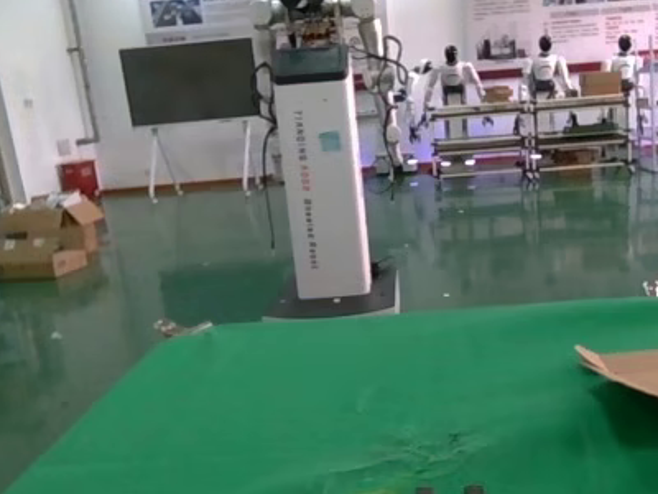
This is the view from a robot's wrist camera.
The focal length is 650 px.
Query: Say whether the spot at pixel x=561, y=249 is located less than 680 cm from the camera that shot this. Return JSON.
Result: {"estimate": true}
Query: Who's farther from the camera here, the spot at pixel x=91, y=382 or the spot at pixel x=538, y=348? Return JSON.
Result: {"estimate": "spot at pixel x=91, y=382"}
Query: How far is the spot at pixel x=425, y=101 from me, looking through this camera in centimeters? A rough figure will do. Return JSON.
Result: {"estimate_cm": 584}
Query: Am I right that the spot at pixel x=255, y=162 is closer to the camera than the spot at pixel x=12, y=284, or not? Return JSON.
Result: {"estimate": false}
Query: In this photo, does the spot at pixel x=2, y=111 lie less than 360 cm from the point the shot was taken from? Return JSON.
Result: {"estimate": false}
